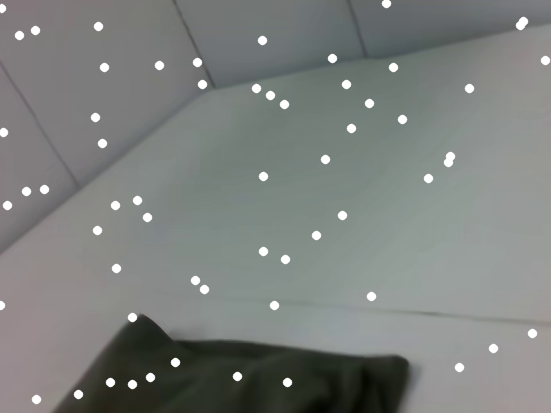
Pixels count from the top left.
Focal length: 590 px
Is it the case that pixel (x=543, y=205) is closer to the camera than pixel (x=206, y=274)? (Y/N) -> Y
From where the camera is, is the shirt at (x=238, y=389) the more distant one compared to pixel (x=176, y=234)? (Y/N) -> N
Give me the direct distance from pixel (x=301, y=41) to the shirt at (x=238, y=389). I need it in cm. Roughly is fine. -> Somewhere around 76 centimetres.
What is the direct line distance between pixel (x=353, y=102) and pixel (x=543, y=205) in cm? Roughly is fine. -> Roughly 42 centimetres.
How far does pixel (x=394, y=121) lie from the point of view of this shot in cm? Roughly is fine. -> Close to 75 centimetres.
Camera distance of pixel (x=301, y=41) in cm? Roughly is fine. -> 106 centimetres, roughly.
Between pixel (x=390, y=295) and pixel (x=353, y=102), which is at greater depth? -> Pixel (x=353, y=102) is farther.
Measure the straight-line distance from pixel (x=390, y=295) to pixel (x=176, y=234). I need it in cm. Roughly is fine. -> Around 33 centimetres, point to point.
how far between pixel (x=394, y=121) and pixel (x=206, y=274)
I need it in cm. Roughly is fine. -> 32 centimetres or so.
